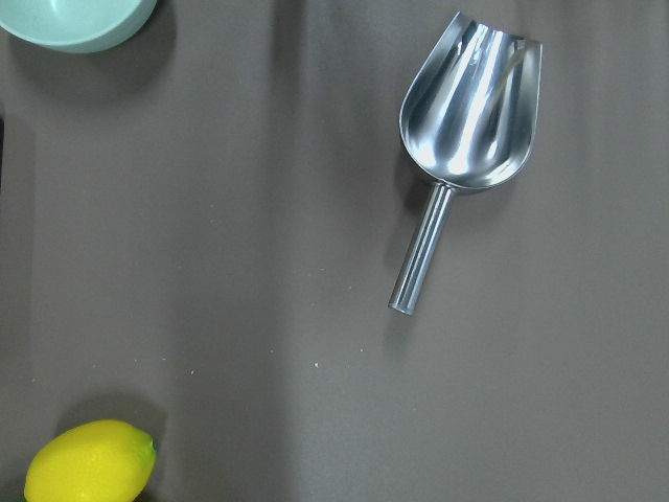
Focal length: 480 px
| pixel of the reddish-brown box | reddish-brown box not visible |
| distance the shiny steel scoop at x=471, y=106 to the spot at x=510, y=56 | 54 mm |
